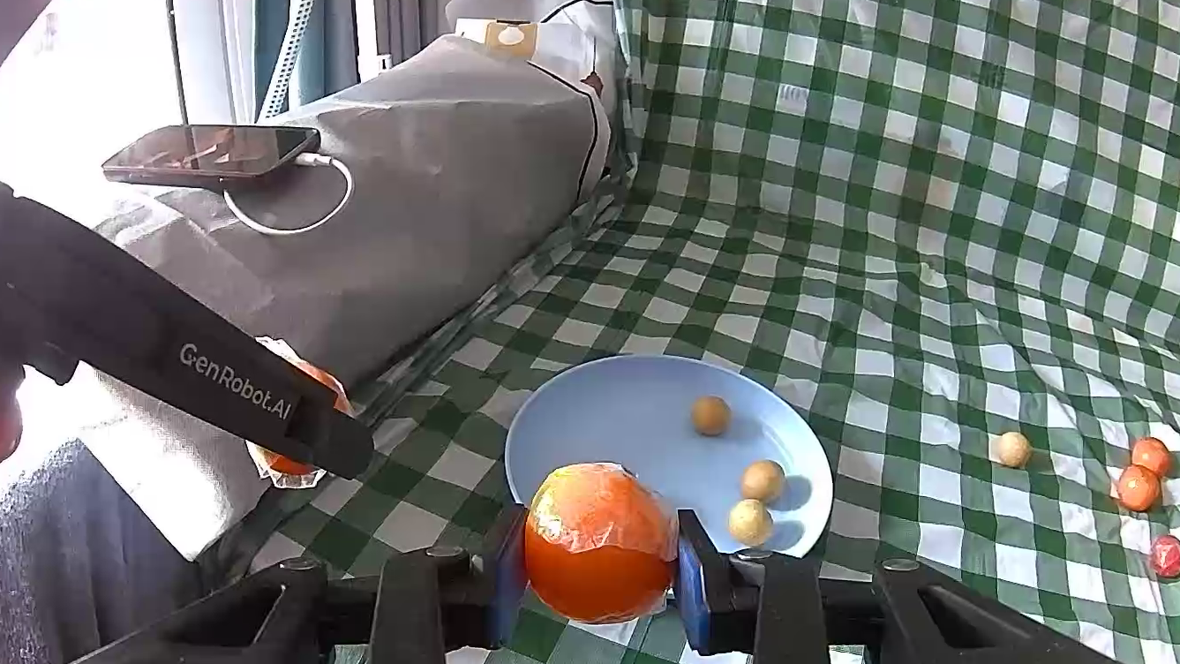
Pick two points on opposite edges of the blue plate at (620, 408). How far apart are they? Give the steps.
Physical span ≈ 20.0 cm
Edge pixels: (518, 410), (832, 484)
Apparent span = √((832 - 518)² + (484 - 410)²) = 323 px
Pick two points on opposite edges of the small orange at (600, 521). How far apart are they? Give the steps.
Physical span ≈ 3.2 cm
Edge pixels: (600, 464), (600, 622)
Apparent span = 622 - 464 = 158 px
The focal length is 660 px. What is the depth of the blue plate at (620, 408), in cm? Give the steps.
Depth = focal length · physical span / apparent span = 660 · 20.0 / 323 = 40.9 cm
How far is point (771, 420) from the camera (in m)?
0.437
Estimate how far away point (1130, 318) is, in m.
0.574
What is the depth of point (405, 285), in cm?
42.6
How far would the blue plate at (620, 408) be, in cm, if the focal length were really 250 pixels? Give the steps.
Depth = focal length · physical span / apparent span = 250 · 20.0 / 323 = 15.5 cm
